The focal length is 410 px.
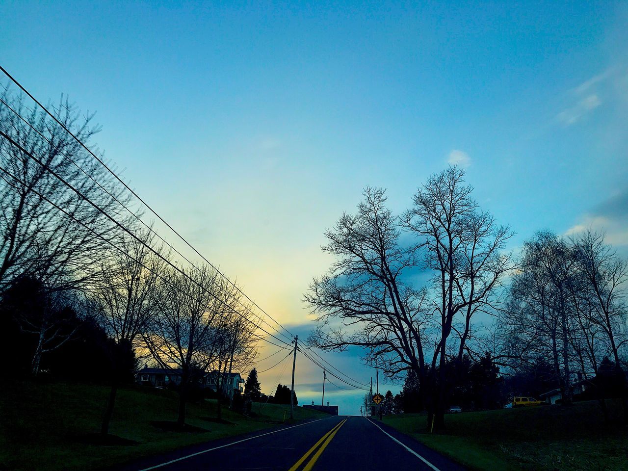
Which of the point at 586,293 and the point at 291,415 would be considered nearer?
the point at 586,293

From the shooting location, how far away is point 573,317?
21.4 m

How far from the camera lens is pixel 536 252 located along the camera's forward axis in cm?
2658

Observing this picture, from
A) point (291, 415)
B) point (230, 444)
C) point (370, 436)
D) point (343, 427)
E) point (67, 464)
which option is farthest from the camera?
point (291, 415)

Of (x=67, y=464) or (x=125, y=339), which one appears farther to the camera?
(x=125, y=339)

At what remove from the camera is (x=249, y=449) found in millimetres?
13594

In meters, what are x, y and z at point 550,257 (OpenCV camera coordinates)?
(14.84, 1.40, 25.52)

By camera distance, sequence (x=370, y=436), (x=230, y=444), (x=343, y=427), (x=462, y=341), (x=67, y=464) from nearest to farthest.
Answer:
(x=67, y=464) → (x=230, y=444) → (x=370, y=436) → (x=462, y=341) → (x=343, y=427)

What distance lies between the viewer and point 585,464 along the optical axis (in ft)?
39.7

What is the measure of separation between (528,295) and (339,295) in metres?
11.9

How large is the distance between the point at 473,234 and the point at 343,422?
25.8 m

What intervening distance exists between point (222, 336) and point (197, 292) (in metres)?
3.73

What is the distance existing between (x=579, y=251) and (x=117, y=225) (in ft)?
76.8

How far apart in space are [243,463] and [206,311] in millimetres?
17652

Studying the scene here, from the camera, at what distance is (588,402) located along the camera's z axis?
104 feet

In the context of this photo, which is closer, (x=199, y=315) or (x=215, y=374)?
(x=199, y=315)

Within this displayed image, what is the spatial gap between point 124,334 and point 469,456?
44.7ft

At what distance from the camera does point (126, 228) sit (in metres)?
11.6

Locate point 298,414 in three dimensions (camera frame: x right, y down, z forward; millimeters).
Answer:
(-2675, 29998, 68125)

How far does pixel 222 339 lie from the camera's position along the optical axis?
91.0 ft

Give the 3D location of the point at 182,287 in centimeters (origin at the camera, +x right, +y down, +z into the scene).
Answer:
(-825, 325, 2553)

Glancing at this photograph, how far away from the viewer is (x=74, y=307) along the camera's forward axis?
17.2 m

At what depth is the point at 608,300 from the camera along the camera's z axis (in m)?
21.2
